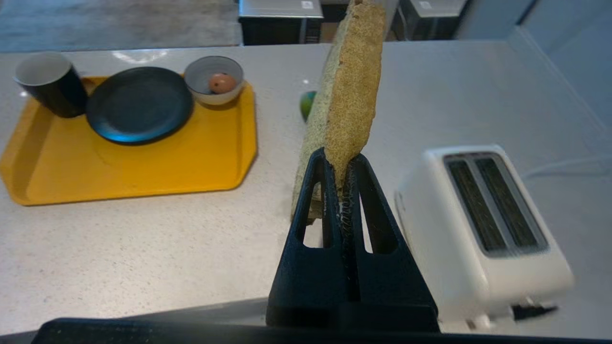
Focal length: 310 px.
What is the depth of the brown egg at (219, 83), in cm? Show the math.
Actual size ≈ 5.6 cm
Endpoints: (209, 83), (236, 83)
Size in pixels = 236 - 209 = 27 px
Depth = focal length * actual size / size in pixels = 310 * 5.6 / 27 = 64.3 cm
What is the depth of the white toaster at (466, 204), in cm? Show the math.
Actual size ≈ 21.3 cm
Endpoints: (442, 148), (510, 306)
Size in pixels = sqrt((510 - 442)^2 + (306 - 148)^2) = 172 px
Depth = focal length * actual size / size in pixels = 310 * 21.3 / 172 = 38.4 cm
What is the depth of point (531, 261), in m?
0.359
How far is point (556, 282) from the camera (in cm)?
35.2
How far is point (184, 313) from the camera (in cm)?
45.0
